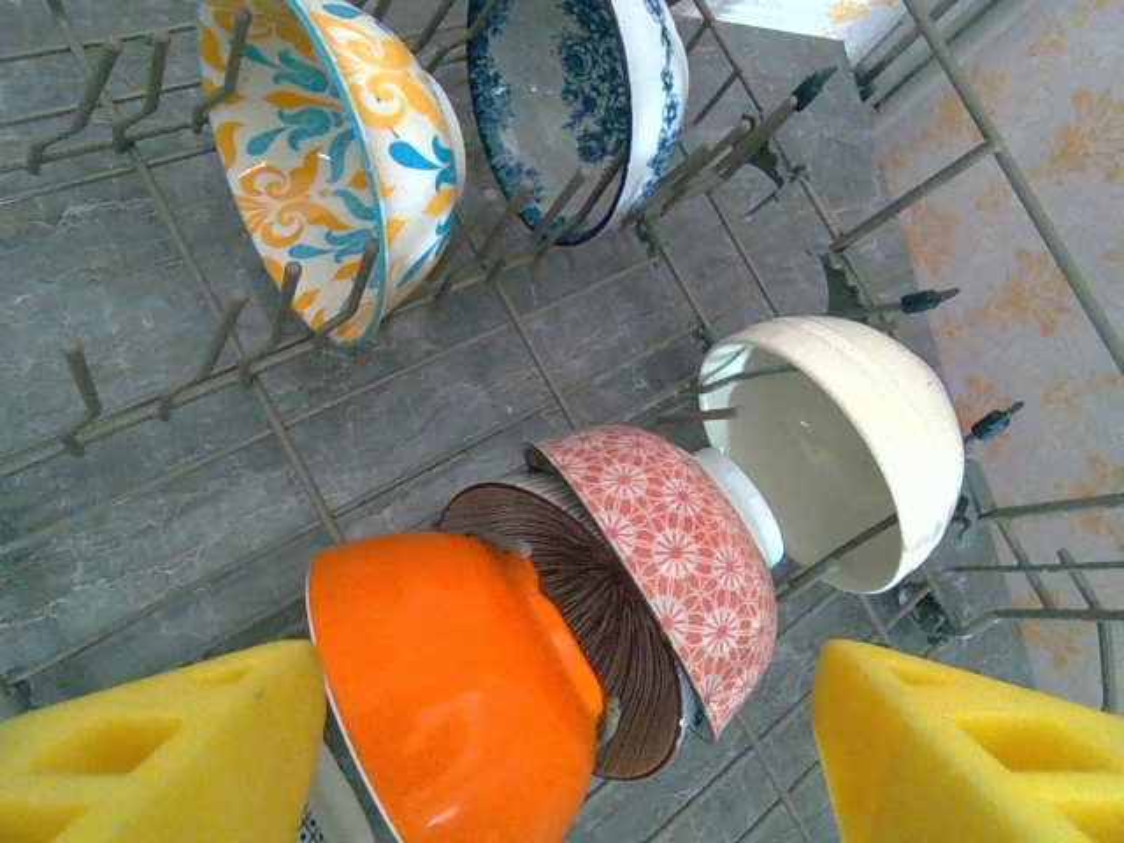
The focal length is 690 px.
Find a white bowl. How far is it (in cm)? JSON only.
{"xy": [896, 461], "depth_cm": 22.3}
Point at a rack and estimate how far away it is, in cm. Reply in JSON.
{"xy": [123, 123], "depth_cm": 29.3}
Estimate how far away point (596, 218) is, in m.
0.275
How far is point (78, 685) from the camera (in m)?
0.245
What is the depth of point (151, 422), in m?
0.276
